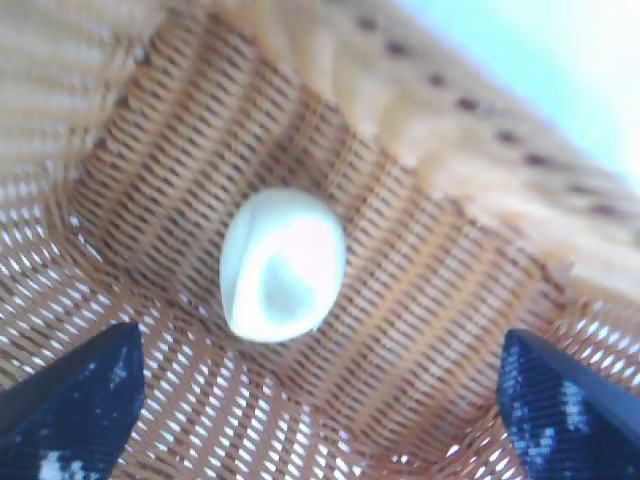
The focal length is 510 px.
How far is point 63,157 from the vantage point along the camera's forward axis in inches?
9.08

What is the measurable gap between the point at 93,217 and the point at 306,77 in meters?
0.119

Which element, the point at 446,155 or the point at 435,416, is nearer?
the point at 446,155

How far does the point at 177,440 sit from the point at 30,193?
12.2 centimetres

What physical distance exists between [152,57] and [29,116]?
0.054 meters

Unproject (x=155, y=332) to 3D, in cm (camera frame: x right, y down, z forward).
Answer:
(-7.4, 4.8, 24.1)

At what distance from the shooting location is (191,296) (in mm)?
251

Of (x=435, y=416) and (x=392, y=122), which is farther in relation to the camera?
(x=435, y=416)

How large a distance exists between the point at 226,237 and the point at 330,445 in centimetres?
11.4

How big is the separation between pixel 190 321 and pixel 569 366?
0.188 meters

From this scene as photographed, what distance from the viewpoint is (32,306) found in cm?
21.7

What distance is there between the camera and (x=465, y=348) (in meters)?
0.245

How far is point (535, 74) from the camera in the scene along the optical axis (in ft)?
0.723

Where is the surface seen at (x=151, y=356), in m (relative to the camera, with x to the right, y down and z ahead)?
(-0.073, 0.057, 0.232)

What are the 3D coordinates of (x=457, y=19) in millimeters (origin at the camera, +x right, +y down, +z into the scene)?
(58, -86, 217)

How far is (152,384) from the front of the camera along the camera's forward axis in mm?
223

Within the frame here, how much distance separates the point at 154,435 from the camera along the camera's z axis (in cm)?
20.8

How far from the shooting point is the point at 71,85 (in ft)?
0.690

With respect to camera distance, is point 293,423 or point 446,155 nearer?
point 446,155

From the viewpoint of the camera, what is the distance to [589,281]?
0.215 metres

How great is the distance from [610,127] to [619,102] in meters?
0.011
